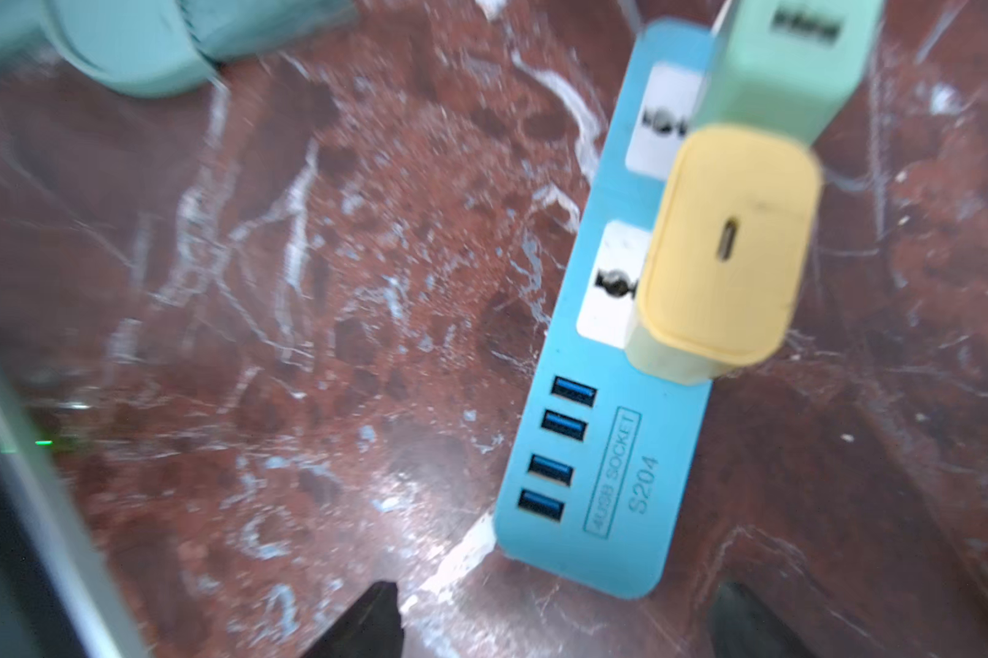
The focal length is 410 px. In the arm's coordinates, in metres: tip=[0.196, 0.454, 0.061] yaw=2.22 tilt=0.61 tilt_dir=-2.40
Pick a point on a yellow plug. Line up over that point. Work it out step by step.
Yellow plug: at (727, 249)
Spot straight below the gripper: (563, 572)
Error right in the picture ~ 0.033 m
Error up in the picture ~ 0.068 m
Picture right, in the arm's axes = (cos(yaw), sin(yaw)) = (cos(2.22), sin(2.22)) = (-0.605, 0.797)
Picture up, in the arm's axes = (-sin(yaw), cos(yaw)) = (-0.797, -0.605)
Move = error right * picture right + error up * picture up = 0.033 * (-0.605, 0.797) + 0.068 * (-0.797, -0.605) = (-0.074, -0.015) m
Goal = tip + move = (0.196, 0.454) + (-0.074, -0.015) = (0.122, 0.439) m
Distance to move = sqrt((-0.074)**2 + (-0.015)**2) = 0.076 m
Lined up before moving (within 0.02 m)? 0.076 >= 0.02, so no
